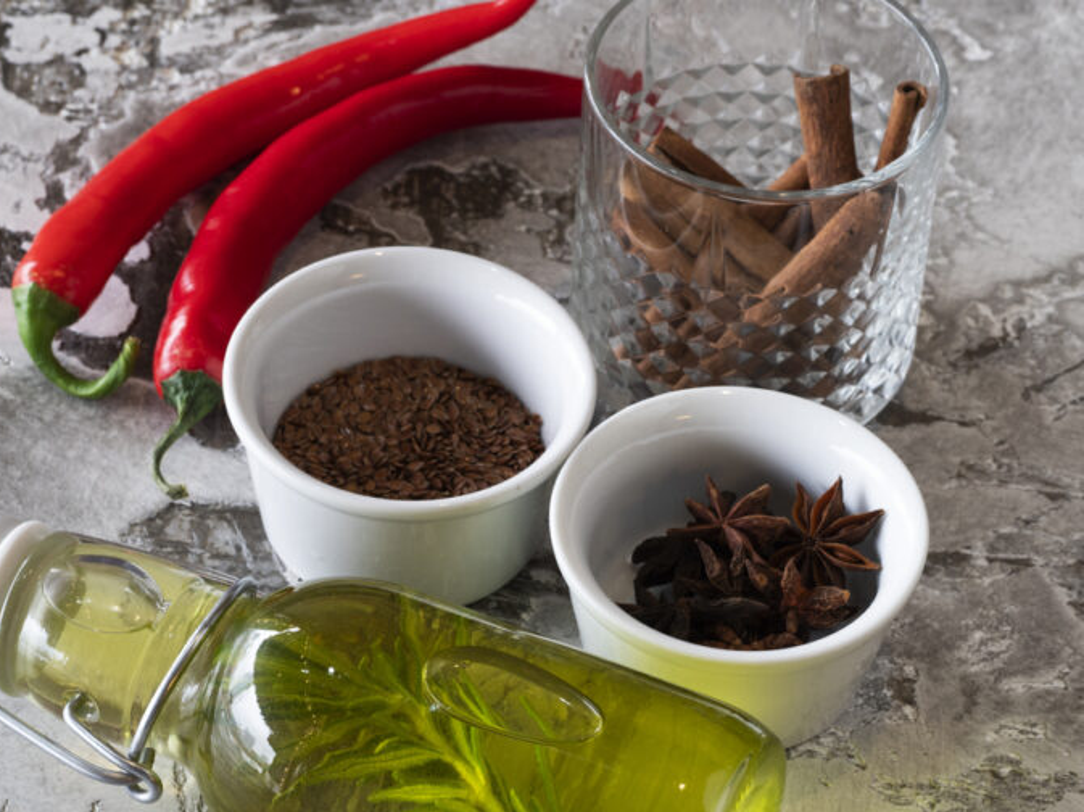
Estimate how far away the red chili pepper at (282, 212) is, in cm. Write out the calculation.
Edges: (157, 484), (575, 79)
True size ≈ 14.4 cm
Apparent size = sqrt((575 - 157)^2 + (484 - 79)^2) = 582 px
Focal length ≈ 4280 px
Depth = focal length * true size / apparent size = 4280 * 14.4 / 582 = 105.9 cm
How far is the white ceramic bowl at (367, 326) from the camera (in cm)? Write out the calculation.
Edges: (223, 404), (596, 404)
True size ≈ 8.7 cm
Apparent size = 596 - 223 = 373 px
Depth = focal length * true size / apparent size = 4280 * 8.7 / 373 = 99.8 cm
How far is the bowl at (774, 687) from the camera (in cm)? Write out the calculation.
Edges: (565, 462), (896, 617)
True size ≈ 8.3 cm
Apparent size = sqrt((896 - 565)^2 + (617 - 462)^2) = 365 px
Depth = focal length * true size / apparent size = 4280 * 8.3 / 365 = 97.3 cm
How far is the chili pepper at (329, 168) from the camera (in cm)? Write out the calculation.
Edges: (157, 486), (579, 77)
True size ≈ 14.5 cm
Apparent size = sqrt((579 - 157)^2 + (486 - 77)^2) = 588 px
Depth = focal length * true size / apparent size = 4280 * 14.5 / 588 = 105.5 cm
